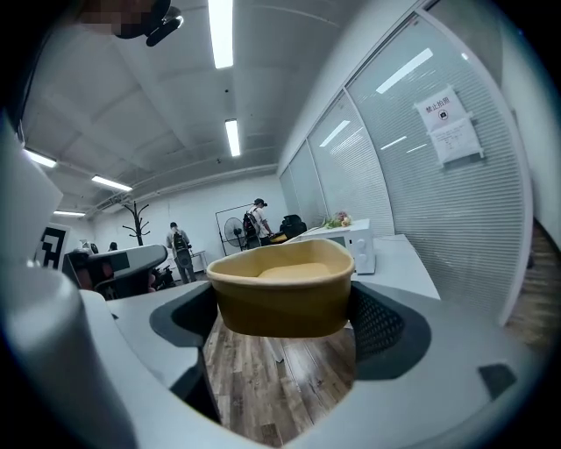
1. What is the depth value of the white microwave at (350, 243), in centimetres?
70
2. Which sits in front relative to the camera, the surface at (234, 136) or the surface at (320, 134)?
surface at (320, 134)
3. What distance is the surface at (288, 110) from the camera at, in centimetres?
234
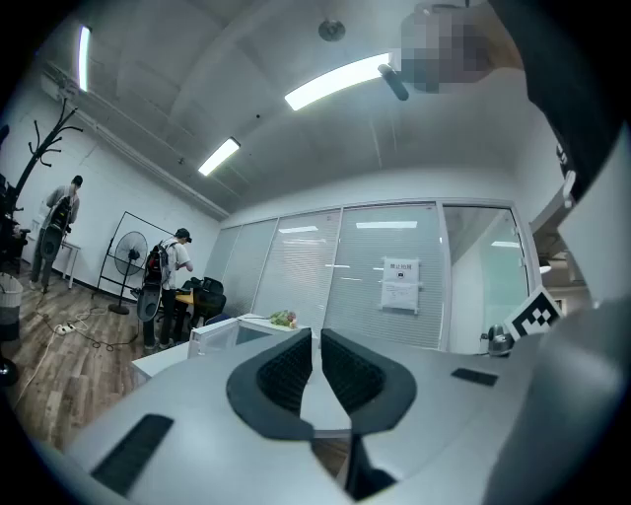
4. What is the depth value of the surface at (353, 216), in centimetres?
178
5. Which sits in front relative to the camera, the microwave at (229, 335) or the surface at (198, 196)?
microwave at (229, 335)
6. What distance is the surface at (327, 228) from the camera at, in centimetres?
190
